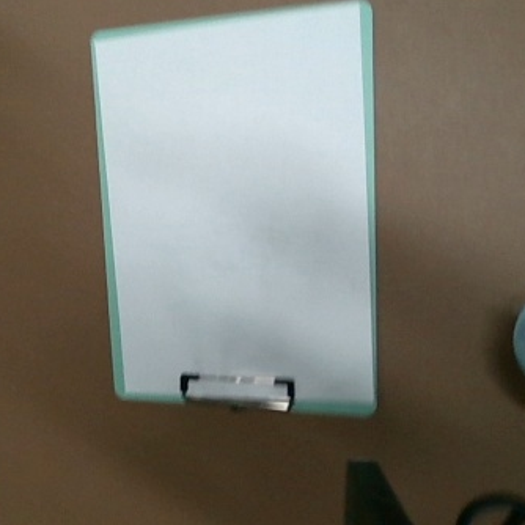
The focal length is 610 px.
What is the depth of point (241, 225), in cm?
47.9
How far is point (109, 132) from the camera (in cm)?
50.2
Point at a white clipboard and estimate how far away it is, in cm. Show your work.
Pixel: (234, 117)
Edge pixels: (231, 16), (246, 404)
Span in pixels = sqrt((246 - 231)^2 + (404 - 16)^2) = 388 px
Actual span ≈ 30.3 cm
Depth = focal length * actual span / span in pixels = 610 * 30.3 / 388 = 47.6 cm
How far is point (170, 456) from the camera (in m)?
0.526
